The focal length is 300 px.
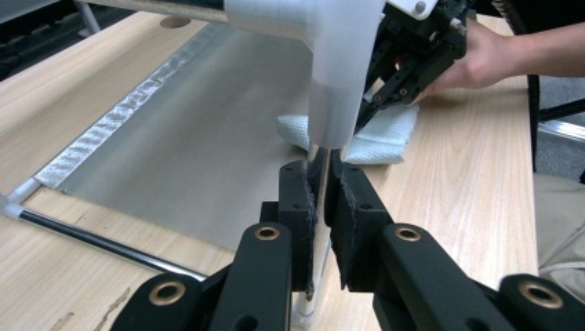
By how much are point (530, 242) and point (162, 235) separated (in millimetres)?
294

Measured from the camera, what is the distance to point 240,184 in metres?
0.27

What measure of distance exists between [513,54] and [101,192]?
396mm

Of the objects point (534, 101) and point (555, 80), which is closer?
point (534, 101)

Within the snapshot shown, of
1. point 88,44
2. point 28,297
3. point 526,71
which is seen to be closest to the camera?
point 28,297

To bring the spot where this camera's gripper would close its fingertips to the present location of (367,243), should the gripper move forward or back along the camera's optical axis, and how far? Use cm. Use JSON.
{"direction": "back", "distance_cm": 3.5}

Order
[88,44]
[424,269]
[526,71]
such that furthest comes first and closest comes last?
[88,44] → [526,71] → [424,269]

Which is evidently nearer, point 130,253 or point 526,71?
point 130,253

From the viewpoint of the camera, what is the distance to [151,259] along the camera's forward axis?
22.6 centimetres

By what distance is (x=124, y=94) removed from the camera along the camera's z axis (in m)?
0.36

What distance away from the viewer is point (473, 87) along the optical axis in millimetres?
277

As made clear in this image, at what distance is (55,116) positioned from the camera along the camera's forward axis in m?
0.34

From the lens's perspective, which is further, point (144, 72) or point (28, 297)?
point (144, 72)

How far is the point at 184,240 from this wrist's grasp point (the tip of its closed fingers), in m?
0.17

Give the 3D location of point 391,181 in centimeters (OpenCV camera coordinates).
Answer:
(9.1, 1.4, 27.5)

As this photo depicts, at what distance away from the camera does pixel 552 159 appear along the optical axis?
111.7cm

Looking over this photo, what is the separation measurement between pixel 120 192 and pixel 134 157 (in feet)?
0.14

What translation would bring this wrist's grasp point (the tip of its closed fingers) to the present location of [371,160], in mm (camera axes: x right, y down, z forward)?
(60, -12, 151)

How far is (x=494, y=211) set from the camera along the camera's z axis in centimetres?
25.4

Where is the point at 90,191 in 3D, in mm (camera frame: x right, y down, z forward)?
(-182, 23, 268)

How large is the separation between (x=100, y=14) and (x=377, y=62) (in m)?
2.32

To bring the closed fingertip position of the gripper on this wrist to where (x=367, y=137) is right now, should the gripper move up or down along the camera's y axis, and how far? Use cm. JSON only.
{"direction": "up", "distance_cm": 3.4}

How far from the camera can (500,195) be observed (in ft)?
0.87

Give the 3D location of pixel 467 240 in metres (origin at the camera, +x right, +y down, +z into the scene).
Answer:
(0.139, 0.060, 0.237)

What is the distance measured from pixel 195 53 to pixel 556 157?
52.70 inches

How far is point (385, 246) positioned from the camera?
0.07 meters

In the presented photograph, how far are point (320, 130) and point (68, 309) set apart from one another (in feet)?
0.76
